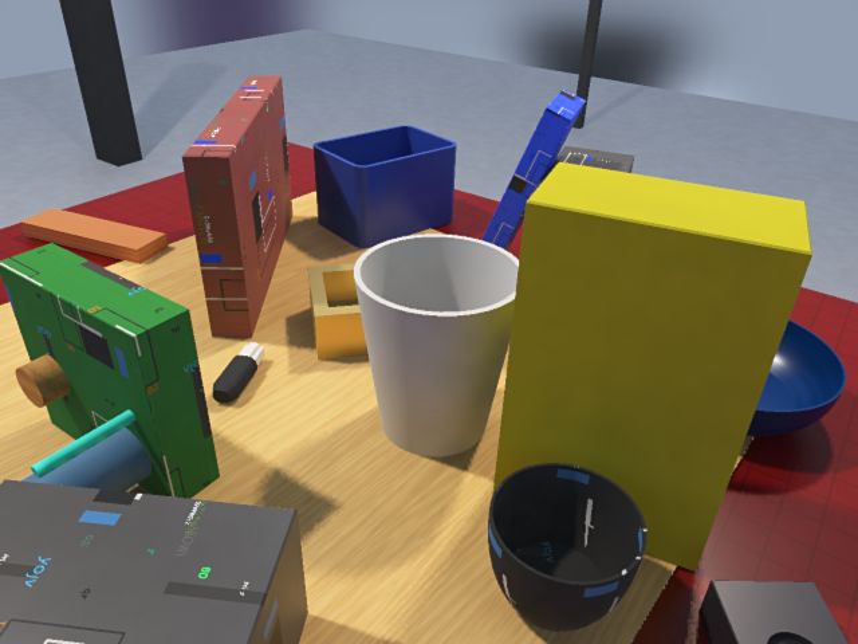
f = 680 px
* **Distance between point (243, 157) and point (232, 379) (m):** 0.14
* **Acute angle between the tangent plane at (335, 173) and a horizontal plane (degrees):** 90
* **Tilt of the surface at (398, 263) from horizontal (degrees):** 82
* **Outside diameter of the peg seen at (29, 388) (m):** 0.02
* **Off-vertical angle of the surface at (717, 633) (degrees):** 0
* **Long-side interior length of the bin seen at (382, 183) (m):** 0.10
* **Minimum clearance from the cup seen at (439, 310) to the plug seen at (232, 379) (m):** 0.08
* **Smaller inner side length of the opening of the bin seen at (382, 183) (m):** 0.07
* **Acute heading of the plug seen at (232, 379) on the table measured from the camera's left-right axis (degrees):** 79
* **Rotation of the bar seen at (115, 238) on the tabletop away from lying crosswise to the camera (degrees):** 22
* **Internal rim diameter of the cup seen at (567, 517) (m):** 0.06
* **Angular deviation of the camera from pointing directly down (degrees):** 58
